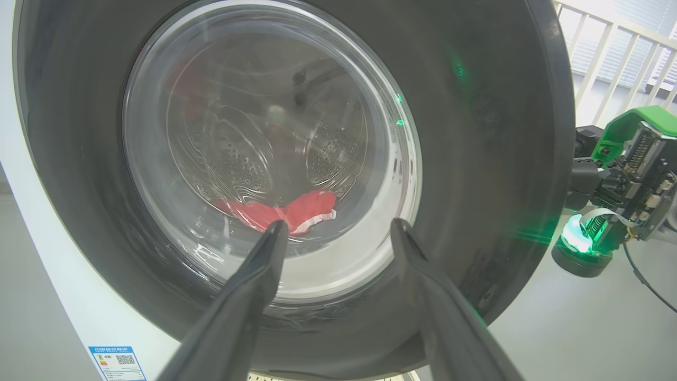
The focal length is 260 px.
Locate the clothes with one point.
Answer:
[296,209]

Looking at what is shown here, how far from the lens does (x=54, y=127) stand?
24.0cm

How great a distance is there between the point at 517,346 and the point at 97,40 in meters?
0.957

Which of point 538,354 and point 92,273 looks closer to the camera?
point 92,273

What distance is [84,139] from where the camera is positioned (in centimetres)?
25.9

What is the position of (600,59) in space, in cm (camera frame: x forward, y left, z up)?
(112.2, -120.9, 57.3)

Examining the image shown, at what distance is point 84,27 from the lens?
212 mm

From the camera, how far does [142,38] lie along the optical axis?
24.6cm

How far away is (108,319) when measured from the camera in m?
0.378

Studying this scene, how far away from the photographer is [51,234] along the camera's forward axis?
310mm

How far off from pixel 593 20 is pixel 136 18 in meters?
1.653

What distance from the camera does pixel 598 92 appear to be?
3.964ft

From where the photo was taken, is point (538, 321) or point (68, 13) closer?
point (68, 13)

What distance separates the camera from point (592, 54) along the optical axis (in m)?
1.129

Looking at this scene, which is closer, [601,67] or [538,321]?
[538,321]

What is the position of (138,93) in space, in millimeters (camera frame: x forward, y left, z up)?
(275, 219, 98)

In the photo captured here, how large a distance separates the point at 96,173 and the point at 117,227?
6.8 centimetres

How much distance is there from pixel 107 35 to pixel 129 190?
170mm
